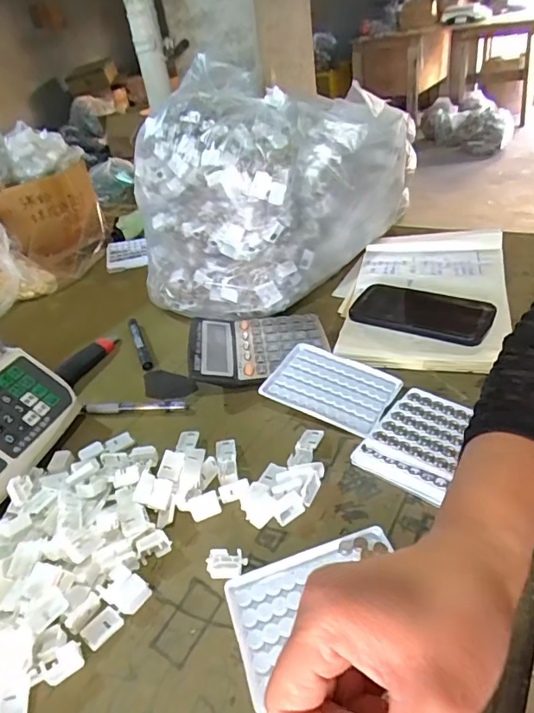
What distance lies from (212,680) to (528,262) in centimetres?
64.5

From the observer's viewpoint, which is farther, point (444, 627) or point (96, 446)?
point (96, 446)

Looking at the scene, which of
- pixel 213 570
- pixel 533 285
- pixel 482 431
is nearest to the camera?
pixel 482 431

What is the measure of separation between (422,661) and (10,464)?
0.433 metres

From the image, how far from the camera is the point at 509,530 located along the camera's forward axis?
0.227 meters

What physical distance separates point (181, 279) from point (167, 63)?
5.717ft

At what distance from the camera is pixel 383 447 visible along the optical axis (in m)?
0.450

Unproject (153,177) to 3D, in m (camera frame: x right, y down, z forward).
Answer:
(-0.142, -0.222, 0.626)

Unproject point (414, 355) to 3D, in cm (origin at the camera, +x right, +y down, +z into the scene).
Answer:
(16.9, -0.1, 57.6)

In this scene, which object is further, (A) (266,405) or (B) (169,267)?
(B) (169,267)

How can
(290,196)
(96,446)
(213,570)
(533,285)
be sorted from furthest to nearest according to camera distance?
(533,285)
(290,196)
(96,446)
(213,570)

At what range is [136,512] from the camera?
1.414 feet

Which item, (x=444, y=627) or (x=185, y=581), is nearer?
(x=444, y=627)

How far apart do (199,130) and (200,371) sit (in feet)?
0.939

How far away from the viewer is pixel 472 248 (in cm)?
73.7

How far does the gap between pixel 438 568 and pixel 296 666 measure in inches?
2.76

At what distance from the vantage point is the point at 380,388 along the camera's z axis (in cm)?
53.6

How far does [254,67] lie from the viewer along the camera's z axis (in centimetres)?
205.5

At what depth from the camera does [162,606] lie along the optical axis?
1.251 ft

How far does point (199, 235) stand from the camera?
0.627m

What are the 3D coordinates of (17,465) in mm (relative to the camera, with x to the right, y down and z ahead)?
(-245, 107, 494)

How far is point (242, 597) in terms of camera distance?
14.70 inches

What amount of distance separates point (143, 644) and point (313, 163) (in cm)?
51.7
